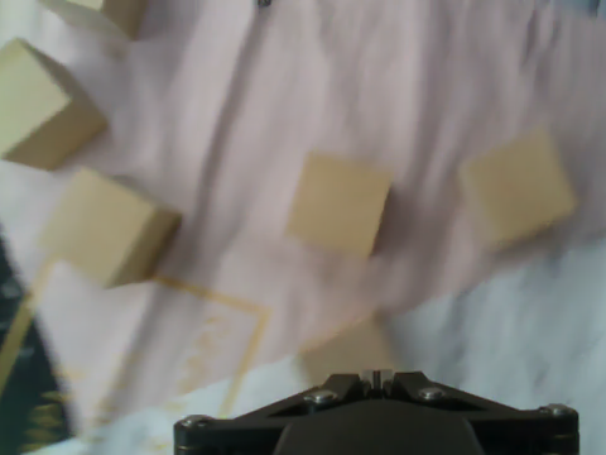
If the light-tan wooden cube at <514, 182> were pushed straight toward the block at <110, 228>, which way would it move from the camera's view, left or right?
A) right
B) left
B) left
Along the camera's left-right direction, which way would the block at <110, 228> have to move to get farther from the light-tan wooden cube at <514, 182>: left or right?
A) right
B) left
B) left
